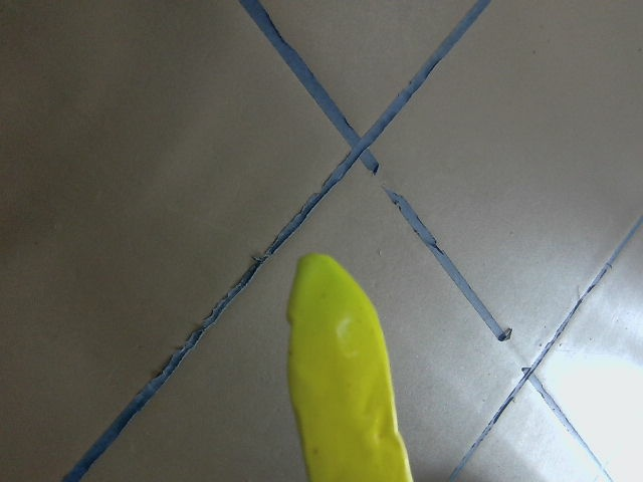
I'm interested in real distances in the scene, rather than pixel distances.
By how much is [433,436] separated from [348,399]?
0.42 m

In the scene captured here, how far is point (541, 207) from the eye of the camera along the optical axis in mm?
485

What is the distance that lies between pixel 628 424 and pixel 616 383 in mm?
147

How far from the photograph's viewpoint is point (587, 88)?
1.531ft

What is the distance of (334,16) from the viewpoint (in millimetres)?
305

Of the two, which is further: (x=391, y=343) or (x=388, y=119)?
(x=391, y=343)

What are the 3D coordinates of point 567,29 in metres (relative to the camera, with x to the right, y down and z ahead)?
(0.224, -0.196, 0.425)

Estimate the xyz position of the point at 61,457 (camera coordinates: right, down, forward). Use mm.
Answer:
(-166, 137, 297)

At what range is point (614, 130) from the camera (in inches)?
20.20

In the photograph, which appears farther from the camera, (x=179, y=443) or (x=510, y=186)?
(x=510, y=186)

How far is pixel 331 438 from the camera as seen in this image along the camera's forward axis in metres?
0.13

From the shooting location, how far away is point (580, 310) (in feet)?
1.95

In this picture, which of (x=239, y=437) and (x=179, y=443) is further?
(x=239, y=437)

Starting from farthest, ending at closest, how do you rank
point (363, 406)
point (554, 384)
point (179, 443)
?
point (554, 384)
point (179, 443)
point (363, 406)

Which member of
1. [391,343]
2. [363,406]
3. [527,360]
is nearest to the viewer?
[363,406]

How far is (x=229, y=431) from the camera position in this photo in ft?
1.18

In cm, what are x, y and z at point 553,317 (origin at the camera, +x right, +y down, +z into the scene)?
(27.8, 8.9, 56.3)

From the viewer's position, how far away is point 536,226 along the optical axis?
490 millimetres

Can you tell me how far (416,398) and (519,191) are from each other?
23.0 cm

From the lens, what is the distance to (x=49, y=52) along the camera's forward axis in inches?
9.14

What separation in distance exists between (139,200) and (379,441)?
0.678ft

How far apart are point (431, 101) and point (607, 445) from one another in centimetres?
73.1

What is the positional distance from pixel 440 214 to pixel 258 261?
17.3 centimetres
